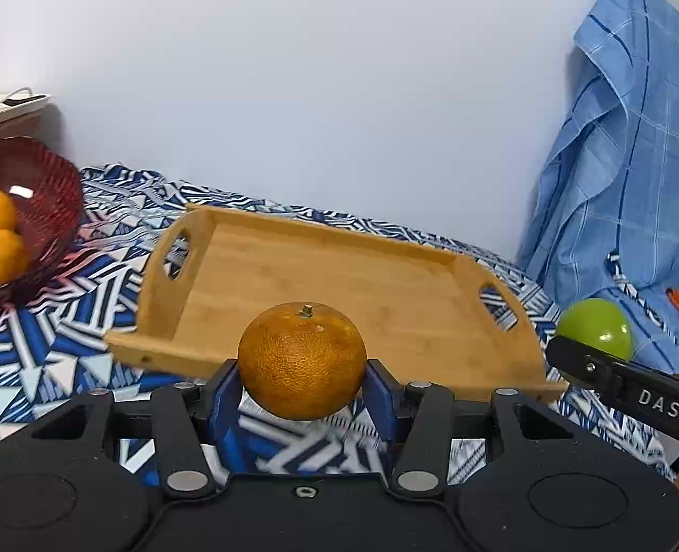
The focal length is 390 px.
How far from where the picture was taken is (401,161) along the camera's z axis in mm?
667

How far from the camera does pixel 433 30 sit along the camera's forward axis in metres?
0.552

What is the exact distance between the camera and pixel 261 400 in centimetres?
13.6

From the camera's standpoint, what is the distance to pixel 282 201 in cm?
67.6

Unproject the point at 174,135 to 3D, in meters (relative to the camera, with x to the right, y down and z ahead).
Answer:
(-0.274, -0.239, 0.592)

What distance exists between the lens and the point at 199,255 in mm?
372

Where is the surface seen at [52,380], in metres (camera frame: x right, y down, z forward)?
(-0.200, 0.075, 0.216)

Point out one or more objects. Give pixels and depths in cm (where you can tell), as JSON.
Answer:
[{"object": "blue checked cloth", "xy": [639, 151]}, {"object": "empty wooden tray", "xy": [333, 277], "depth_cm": 41.3}, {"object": "red bowl", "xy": [54, 187], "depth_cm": 33.5}]

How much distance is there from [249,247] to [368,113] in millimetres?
343

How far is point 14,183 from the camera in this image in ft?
1.036

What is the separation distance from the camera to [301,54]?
21.80 inches

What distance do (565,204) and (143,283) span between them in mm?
707

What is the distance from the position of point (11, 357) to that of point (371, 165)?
0.599 metres

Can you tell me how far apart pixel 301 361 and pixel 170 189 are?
0.516 meters

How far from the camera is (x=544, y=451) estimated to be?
65 mm

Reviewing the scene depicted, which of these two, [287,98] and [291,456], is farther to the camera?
[287,98]

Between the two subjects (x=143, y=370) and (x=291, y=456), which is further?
(x=143, y=370)

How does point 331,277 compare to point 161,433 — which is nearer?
point 161,433
